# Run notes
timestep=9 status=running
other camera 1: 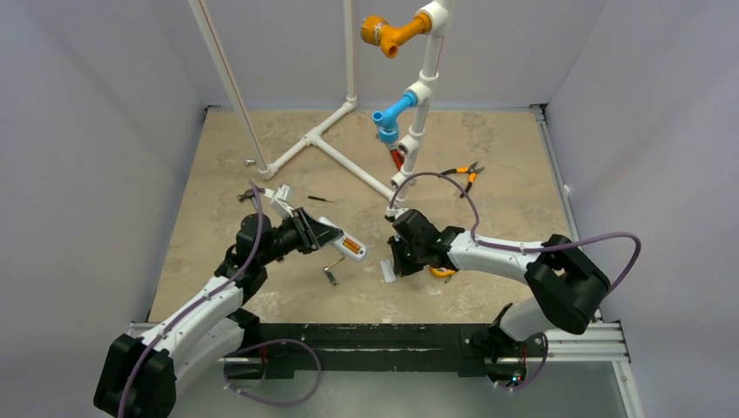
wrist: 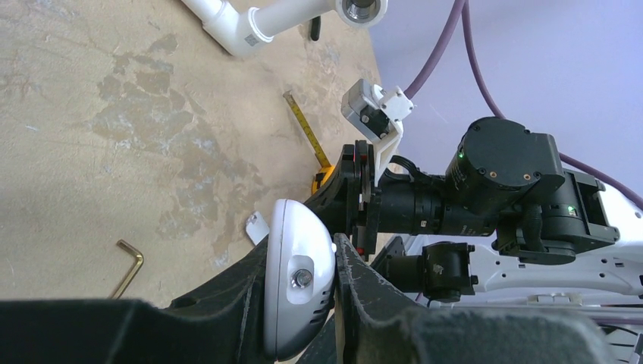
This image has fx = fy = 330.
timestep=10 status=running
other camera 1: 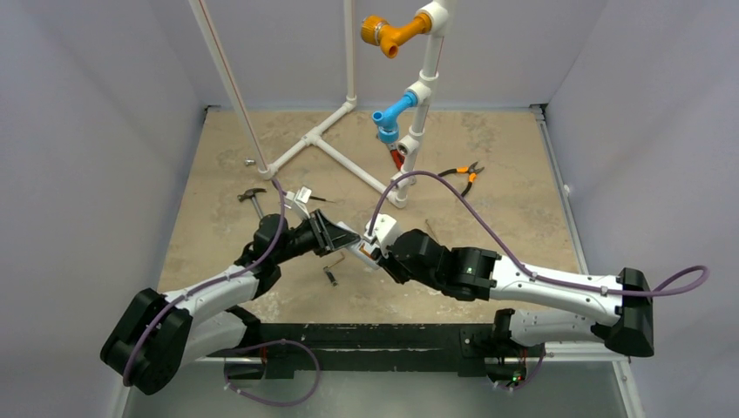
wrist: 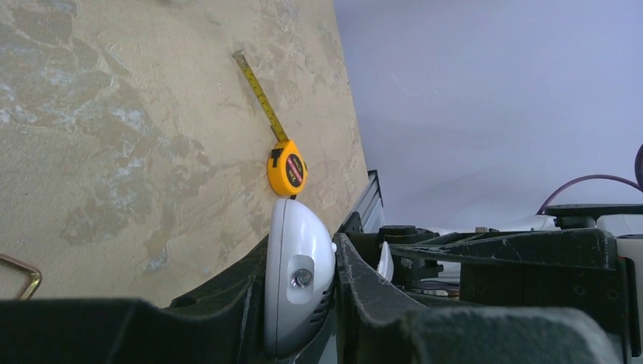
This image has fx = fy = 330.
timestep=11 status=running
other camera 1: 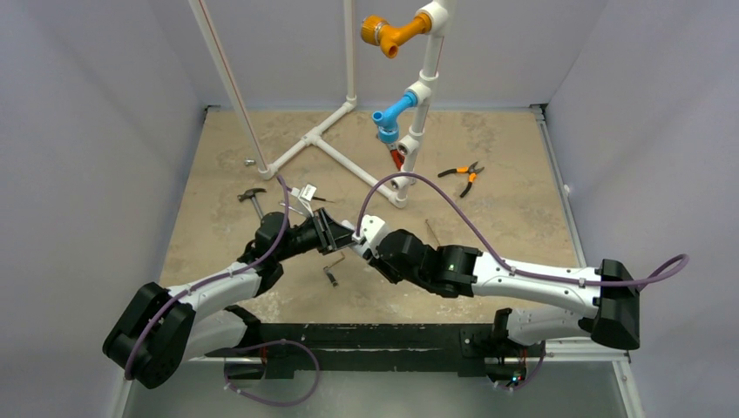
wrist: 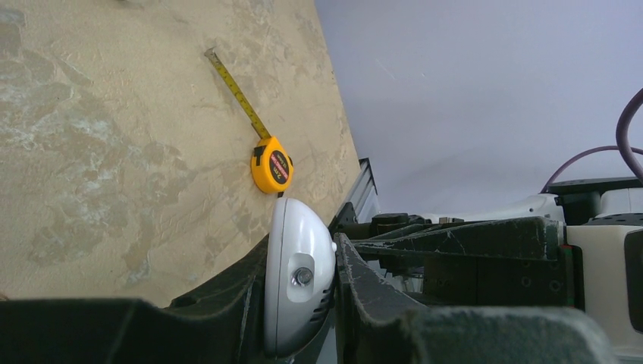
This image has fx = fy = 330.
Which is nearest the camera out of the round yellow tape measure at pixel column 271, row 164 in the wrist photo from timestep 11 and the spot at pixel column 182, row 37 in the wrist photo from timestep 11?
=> The spot at pixel column 182, row 37 in the wrist photo from timestep 11.
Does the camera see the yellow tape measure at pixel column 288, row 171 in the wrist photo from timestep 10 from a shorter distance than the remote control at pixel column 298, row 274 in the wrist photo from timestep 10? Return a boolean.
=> False
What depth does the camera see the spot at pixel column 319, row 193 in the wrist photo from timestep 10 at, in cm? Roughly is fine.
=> 50 cm.
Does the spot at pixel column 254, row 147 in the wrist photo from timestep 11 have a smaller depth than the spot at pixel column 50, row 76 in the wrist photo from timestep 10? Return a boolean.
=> False
